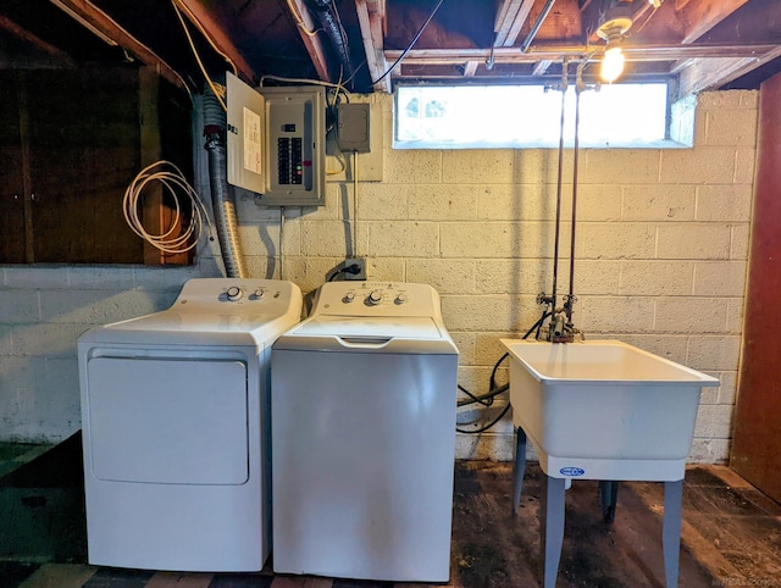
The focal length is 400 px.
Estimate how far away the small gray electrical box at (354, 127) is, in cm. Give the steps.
Endpoints: (354, 102), (353, 152)
True size ≈ 23.4 cm
Size in pixels = √((354 - 353)² + (152 - 102)²) = 50 px
Distance = focal length · true size / size in pixels = 400 · 23.4 / 50 = 187.2 cm
